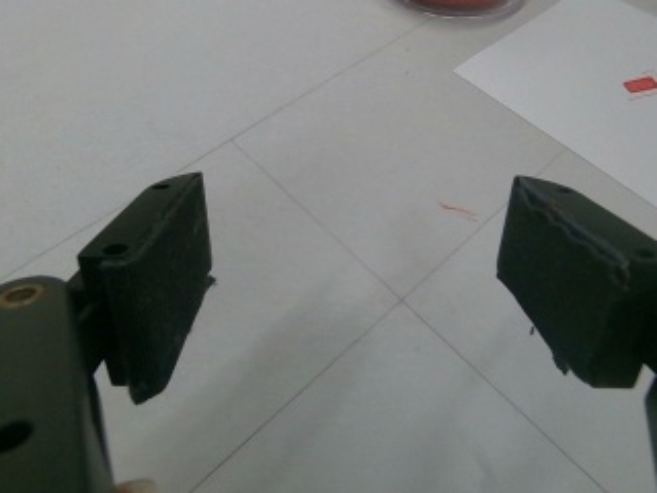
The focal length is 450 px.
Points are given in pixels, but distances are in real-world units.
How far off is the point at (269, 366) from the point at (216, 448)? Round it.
1 inch

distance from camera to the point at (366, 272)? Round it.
6 inches

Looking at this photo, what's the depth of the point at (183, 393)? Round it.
5 inches

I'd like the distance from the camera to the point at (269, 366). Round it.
5 inches

